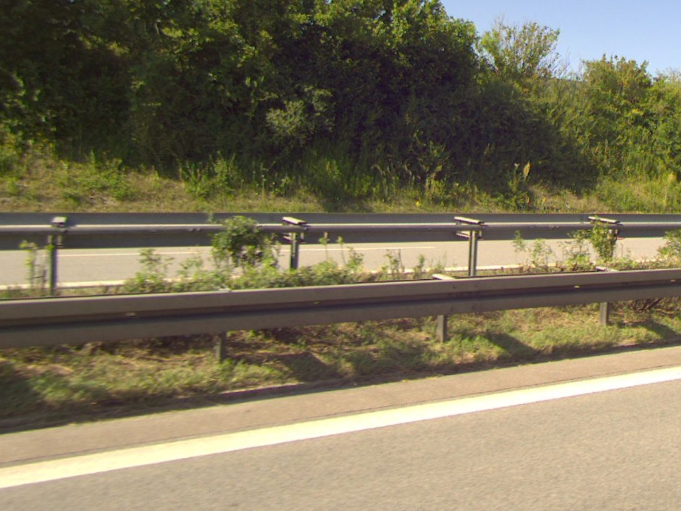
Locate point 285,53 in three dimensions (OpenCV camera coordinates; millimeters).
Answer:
(-1904, -6819, 25041)

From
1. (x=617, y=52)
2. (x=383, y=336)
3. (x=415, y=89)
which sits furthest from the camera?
(x=617, y=52)

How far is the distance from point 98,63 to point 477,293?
64.6ft

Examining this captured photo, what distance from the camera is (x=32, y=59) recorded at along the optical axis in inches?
888

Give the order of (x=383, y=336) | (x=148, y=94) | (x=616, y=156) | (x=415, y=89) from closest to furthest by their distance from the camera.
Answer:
(x=383, y=336) → (x=148, y=94) → (x=415, y=89) → (x=616, y=156)

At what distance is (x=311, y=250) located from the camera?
6682 millimetres

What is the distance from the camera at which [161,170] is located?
2243 centimetres

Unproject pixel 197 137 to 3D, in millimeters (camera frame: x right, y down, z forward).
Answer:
(-4414, -3608, 23172)

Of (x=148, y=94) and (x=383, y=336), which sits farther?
(x=148, y=94)

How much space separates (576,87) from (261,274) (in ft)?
99.9

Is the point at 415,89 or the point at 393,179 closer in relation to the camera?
the point at 393,179

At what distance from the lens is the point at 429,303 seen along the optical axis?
605cm

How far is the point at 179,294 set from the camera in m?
5.31

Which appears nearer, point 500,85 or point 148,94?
point 148,94

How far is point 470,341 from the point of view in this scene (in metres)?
6.53

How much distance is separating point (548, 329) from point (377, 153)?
60.8ft

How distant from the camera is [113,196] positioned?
826 inches

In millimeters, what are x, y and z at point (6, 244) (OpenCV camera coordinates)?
(-2750, -110, 6513)

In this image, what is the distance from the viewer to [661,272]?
22.9 feet

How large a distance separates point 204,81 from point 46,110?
14.7 feet

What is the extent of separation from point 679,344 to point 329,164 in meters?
16.5

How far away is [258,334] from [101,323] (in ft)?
4.63

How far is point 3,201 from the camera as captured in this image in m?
20.0
